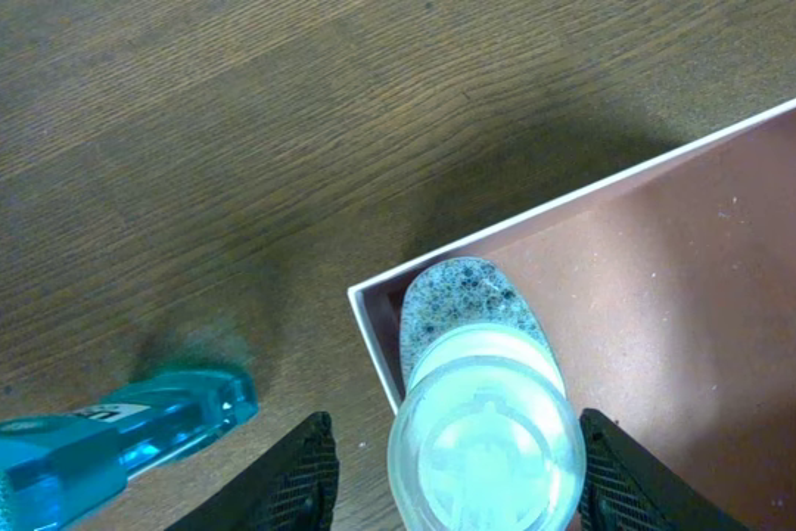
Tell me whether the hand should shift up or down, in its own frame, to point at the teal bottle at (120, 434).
down
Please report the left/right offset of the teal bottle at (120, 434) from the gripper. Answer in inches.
left by 4.3 in
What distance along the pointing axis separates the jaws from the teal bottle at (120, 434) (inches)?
1.7 in
